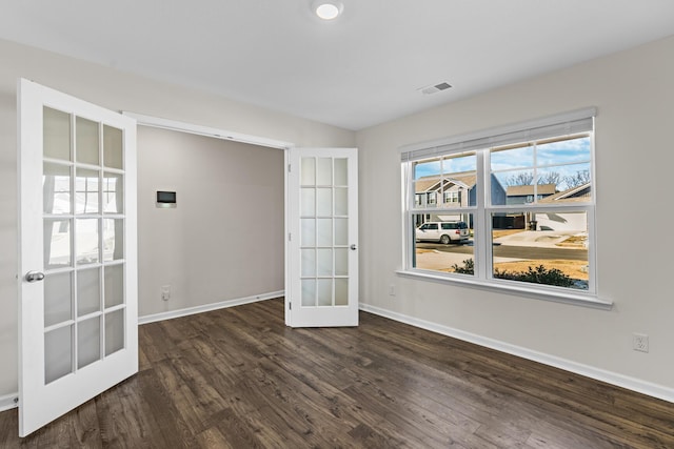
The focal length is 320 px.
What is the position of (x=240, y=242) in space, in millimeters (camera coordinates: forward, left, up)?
(4824, 1449, -269)

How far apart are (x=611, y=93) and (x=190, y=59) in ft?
10.7

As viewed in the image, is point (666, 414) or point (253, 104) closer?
point (666, 414)

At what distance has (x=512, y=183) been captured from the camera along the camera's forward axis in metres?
3.09

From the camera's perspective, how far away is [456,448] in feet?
5.80

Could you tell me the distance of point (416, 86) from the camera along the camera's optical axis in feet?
9.90

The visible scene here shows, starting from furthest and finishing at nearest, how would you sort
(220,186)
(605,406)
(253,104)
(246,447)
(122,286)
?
(220,186), (253,104), (122,286), (605,406), (246,447)

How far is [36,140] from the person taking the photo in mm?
1948

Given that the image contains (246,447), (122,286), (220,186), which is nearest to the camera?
(246,447)

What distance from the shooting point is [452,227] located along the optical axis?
3586 mm

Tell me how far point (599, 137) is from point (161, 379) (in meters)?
3.94

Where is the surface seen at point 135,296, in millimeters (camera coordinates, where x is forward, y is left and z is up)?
(2617, 1645, -584)

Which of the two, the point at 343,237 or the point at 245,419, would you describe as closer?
the point at 245,419

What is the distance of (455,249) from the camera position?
3.58 metres

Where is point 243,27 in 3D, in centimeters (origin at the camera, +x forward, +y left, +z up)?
(209, 61, 128)

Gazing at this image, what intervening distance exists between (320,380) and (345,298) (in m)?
1.40

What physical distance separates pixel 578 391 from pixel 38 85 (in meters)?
4.16

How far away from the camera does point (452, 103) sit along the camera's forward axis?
3414 millimetres

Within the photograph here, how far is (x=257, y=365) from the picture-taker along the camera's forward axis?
9.07 feet

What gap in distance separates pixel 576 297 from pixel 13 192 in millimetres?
4255

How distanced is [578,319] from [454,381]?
115 cm

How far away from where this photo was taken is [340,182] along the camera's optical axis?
389 cm

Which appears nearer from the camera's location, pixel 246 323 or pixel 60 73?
pixel 60 73
